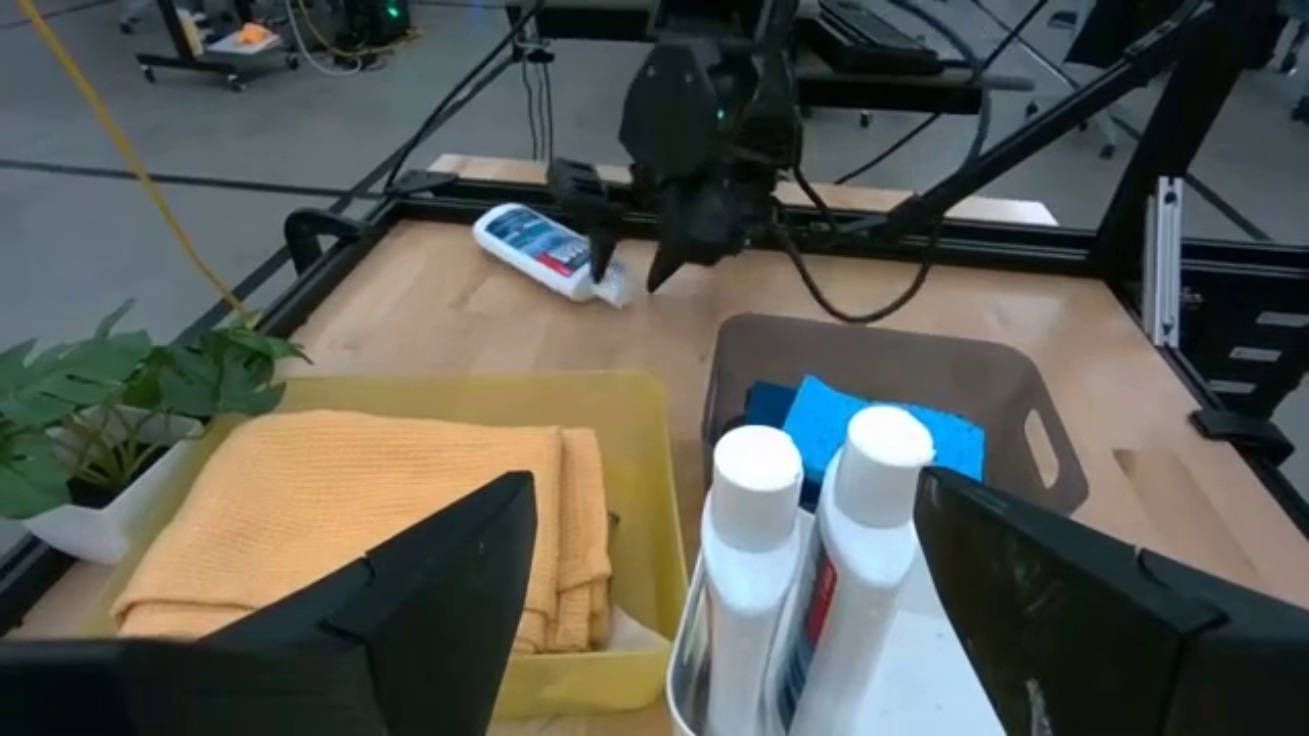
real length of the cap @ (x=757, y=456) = 3.6 centimeters
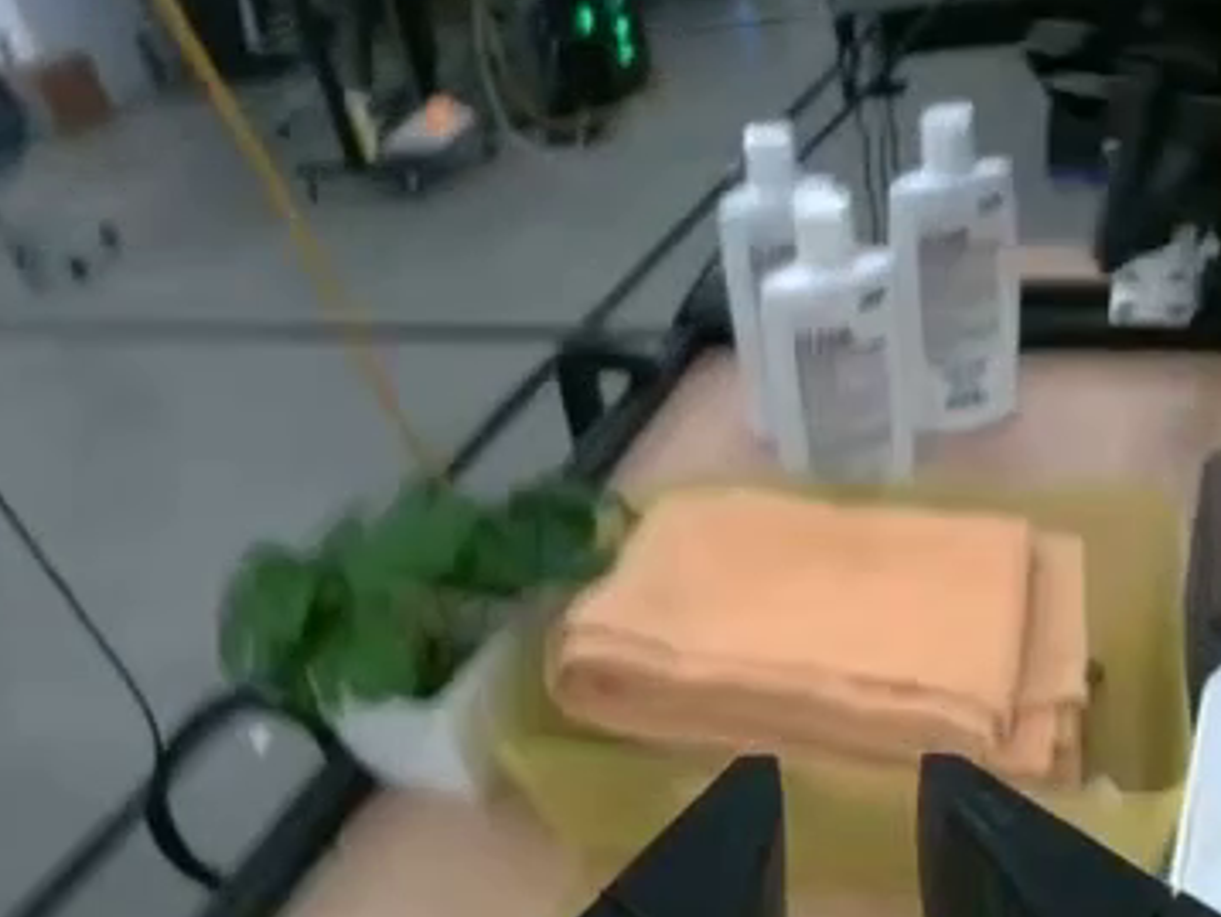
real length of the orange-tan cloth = 19.3 centimeters
